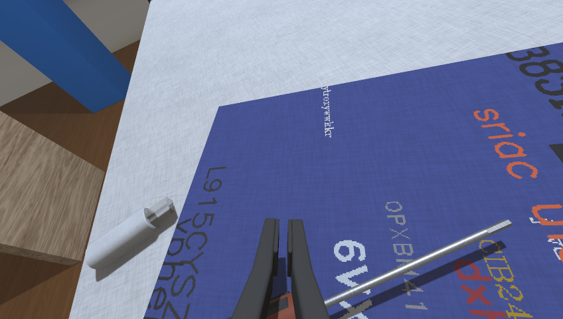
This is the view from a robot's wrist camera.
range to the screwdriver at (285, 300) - 8.8 cm
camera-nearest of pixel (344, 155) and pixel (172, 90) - pixel (344, 155)
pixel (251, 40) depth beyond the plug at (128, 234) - 14.2 cm
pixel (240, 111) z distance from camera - 19.8 cm
